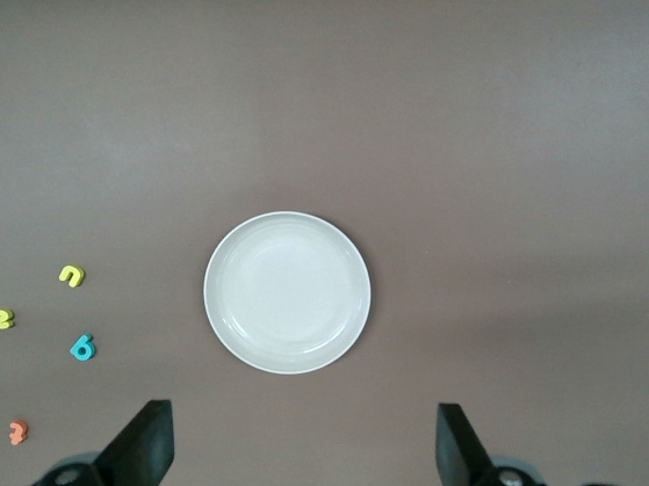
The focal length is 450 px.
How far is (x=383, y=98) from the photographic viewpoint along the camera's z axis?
20.76 inches

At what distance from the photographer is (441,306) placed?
1.817ft

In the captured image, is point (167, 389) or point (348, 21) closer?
point (348, 21)

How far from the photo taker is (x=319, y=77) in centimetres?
52.9

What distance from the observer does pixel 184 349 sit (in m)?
0.580

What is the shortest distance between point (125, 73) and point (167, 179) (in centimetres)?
13.2

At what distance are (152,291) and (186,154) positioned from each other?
177mm

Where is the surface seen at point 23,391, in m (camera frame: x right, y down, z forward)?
(-0.399, 0.197, 0.599)

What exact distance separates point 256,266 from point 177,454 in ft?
0.926

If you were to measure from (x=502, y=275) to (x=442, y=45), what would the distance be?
11.10 inches

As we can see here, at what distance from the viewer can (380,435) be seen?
579 mm

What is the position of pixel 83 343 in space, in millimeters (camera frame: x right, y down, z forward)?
(-310, 130, 579)

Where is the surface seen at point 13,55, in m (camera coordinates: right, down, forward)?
(-0.371, -0.224, 0.546)

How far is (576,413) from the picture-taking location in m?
0.560

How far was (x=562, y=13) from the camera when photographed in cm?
50.5

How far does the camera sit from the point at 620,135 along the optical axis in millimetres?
517

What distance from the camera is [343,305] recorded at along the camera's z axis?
553 millimetres

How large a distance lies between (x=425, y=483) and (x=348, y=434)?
0.403 ft

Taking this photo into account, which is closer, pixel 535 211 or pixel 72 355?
pixel 535 211

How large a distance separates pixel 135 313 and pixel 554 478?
0.587 m
